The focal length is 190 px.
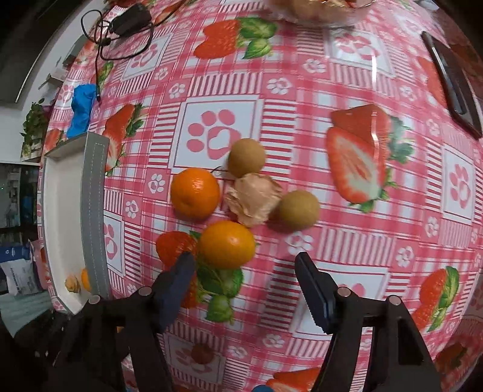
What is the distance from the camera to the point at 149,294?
70 mm

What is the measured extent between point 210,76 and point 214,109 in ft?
0.12

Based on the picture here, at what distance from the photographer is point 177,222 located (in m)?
0.14

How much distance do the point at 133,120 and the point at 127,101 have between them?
3.3 cm

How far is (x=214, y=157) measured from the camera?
131 millimetres

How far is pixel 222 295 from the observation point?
0.13 meters

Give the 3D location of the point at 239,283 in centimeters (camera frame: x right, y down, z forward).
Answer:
(-0.2, 5.8, 12.8)

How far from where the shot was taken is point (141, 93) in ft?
0.49

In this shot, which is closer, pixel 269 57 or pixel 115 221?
pixel 269 57

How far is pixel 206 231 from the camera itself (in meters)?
0.11

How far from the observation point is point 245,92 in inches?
4.88

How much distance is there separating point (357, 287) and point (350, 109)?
5.13 inches

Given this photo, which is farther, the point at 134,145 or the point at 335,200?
the point at 134,145

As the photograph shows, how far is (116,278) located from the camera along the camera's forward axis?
0.17 m

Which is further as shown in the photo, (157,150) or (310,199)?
(157,150)

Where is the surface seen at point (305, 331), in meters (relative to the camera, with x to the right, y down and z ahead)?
(0.051, 0.102, 0.117)

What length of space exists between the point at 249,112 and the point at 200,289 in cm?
14.2
